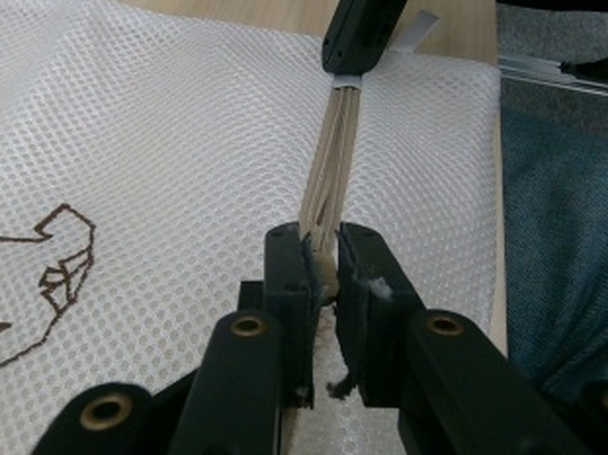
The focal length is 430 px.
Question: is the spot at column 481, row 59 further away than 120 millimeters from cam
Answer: yes

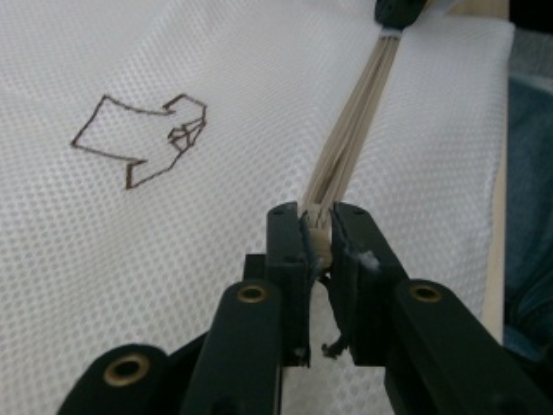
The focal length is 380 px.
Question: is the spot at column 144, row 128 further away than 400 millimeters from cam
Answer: no

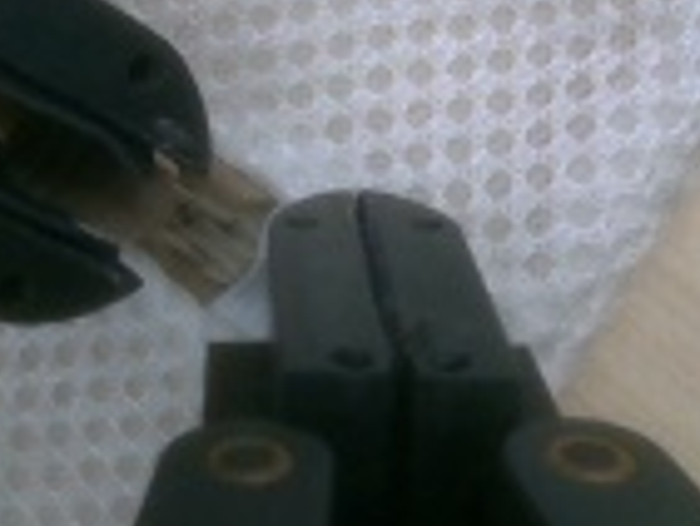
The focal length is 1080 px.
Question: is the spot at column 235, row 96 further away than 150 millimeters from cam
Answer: no

